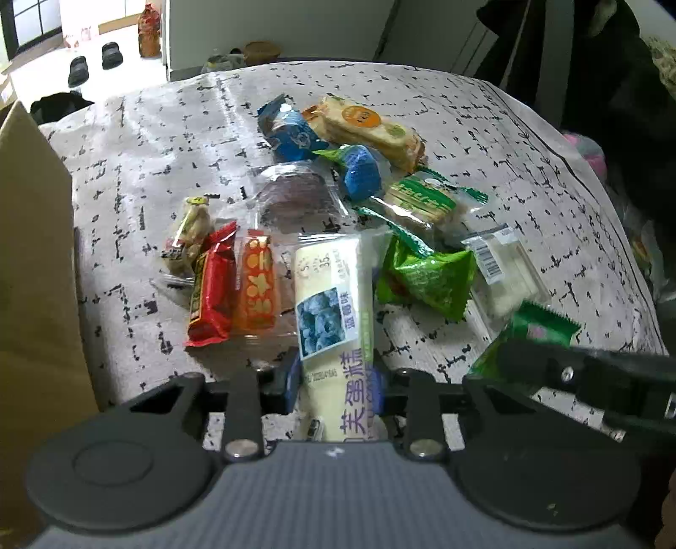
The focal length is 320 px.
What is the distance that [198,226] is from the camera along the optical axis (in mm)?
169

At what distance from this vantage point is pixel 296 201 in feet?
0.618

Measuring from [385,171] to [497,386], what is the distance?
166 mm

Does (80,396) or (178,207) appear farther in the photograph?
(178,207)

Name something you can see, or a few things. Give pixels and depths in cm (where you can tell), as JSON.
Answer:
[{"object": "long white cake bar", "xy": [334, 303], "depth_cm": 14.4}, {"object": "red bar", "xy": [213, 286], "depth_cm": 14.8}, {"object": "orange bar", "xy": [256, 282], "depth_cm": 15.4}, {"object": "long cracker pack", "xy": [368, 126], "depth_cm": 22.7}, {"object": "cardboard box", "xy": [38, 253]}]

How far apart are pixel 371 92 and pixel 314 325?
0.272m

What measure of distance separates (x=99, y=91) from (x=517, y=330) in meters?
1.567

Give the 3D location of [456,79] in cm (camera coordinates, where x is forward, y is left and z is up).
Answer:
(35.7, -17.4, 29.0)

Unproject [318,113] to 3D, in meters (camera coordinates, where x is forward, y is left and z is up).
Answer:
(0.231, 0.013, 0.137)

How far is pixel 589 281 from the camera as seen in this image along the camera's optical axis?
22.0cm

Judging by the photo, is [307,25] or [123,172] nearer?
[123,172]

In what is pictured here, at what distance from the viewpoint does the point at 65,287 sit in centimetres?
11.2

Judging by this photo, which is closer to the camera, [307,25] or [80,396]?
[80,396]

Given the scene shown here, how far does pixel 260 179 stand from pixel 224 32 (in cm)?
114.3

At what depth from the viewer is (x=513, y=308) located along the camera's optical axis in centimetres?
18.0

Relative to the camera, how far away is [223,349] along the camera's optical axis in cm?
15.3

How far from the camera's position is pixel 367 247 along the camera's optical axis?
0.160m

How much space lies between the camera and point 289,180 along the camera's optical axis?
0.620 ft
